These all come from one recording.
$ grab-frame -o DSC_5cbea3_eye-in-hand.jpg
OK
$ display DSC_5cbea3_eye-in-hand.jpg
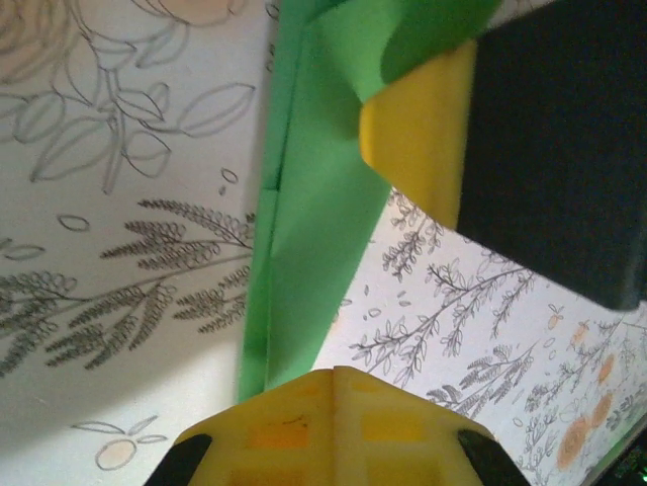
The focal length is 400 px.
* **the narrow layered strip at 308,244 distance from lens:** 4.4 in
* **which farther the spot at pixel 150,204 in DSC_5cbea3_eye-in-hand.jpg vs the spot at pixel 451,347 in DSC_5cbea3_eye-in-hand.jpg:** the spot at pixel 451,347 in DSC_5cbea3_eye-in-hand.jpg
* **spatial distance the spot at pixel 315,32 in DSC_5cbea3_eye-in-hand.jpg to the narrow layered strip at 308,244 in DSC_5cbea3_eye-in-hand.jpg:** 2.2 in
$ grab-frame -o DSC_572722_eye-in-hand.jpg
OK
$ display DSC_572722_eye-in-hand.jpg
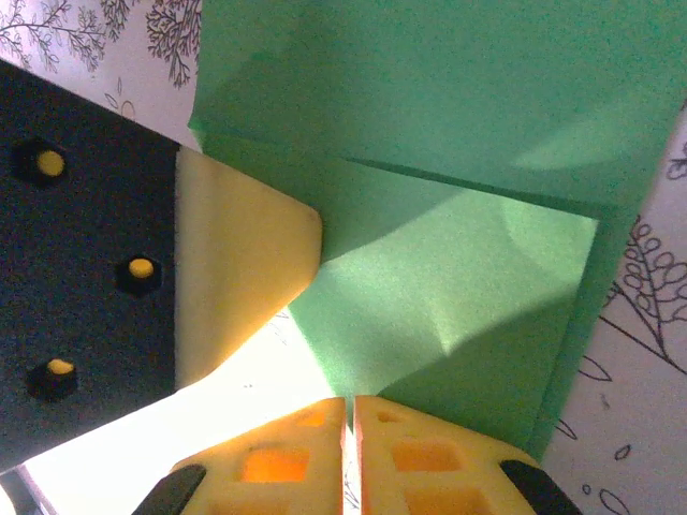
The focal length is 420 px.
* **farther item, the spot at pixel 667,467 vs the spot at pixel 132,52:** the spot at pixel 132,52
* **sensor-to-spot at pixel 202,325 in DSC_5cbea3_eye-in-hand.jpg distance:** 4.0 in
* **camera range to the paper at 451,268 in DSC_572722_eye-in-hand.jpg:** 3.0 in
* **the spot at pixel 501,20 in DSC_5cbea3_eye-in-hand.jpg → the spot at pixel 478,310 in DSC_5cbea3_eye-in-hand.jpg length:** 4.4 in
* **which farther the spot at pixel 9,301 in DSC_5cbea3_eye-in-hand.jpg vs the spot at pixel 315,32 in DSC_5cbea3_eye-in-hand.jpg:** the spot at pixel 315,32 in DSC_5cbea3_eye-in-hand.jpg
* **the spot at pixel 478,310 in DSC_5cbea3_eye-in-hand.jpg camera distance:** 6.7 in
